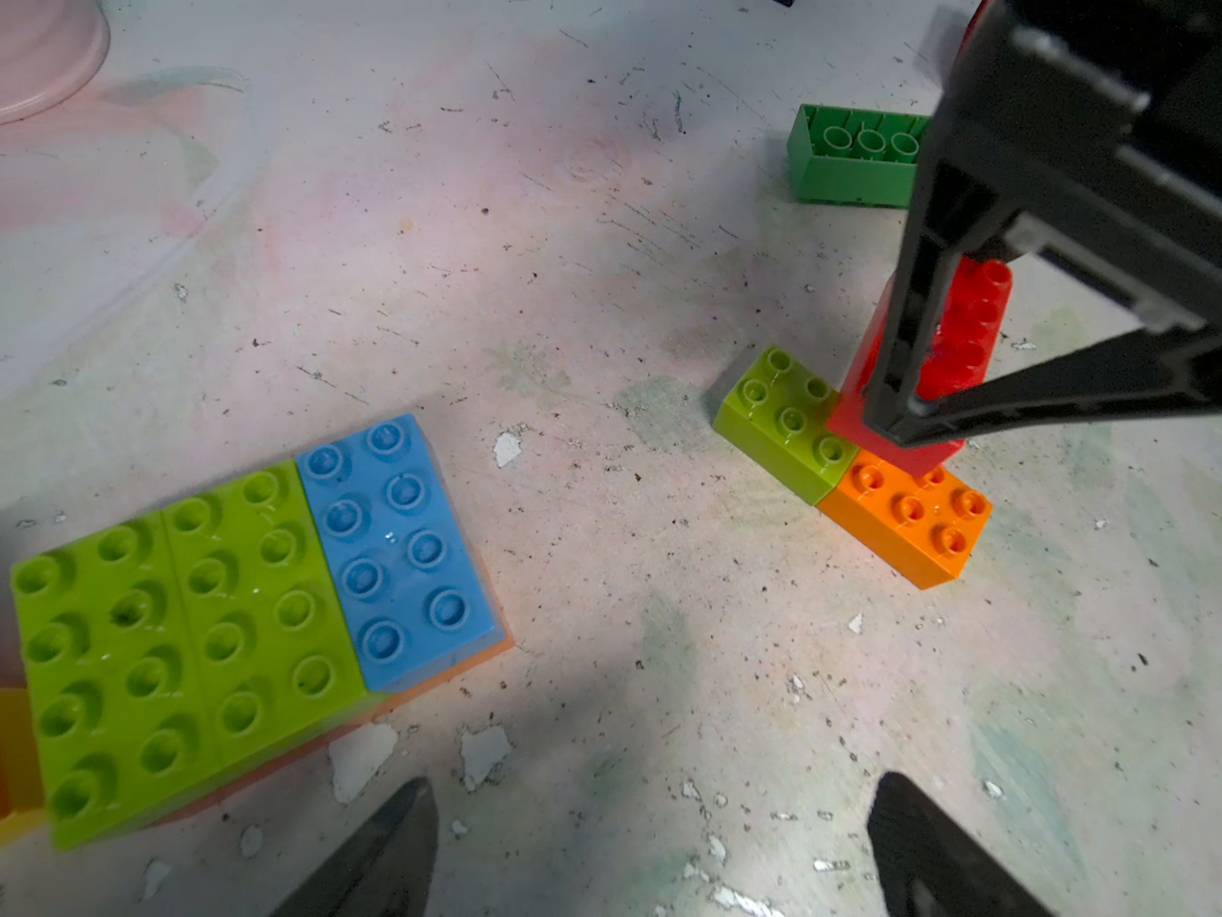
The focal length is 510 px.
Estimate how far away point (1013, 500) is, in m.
0.201
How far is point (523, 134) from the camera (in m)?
0.234
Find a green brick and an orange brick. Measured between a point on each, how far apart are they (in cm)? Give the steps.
Green brick: pixel (775, 409), depth ≈ 17.8 cm
Orange brick: pixel (918, 520), depth ≈ 16.9 cm
Offset in the image plane ≈ 5.7 cm
Depth offset = 17.8 - 16.9 = 0.9 cm
Straight-line distance = √(offset in the image plane² + depth offset²) = √(5.7² + 0.9²) = 5.8 cm
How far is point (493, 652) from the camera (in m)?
0.160
